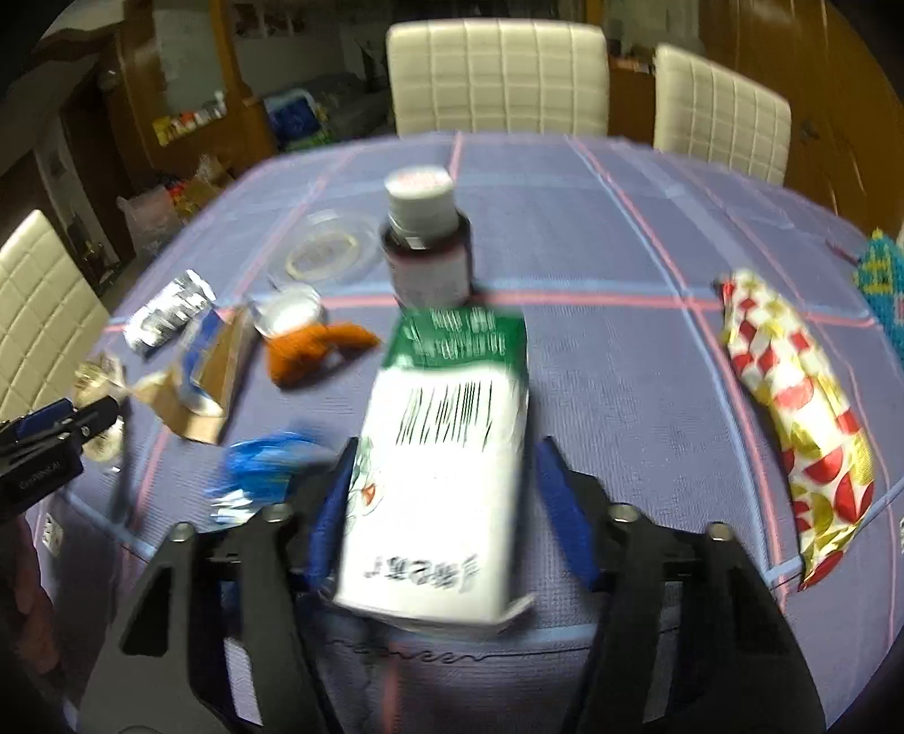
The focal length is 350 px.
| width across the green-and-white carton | 47mm. |
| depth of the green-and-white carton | 89mm. |
